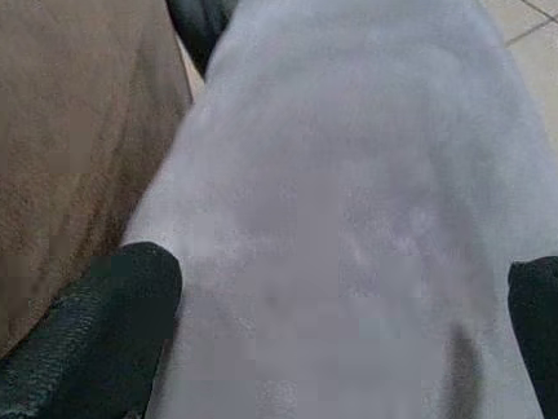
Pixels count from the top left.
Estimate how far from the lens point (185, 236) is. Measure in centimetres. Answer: 13.2
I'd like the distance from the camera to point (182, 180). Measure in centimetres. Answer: 14.7
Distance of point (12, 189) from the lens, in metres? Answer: 0.129
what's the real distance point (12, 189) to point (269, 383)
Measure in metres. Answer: 0.076
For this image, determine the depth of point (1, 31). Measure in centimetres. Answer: 13.5
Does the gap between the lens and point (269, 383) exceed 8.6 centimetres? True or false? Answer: true
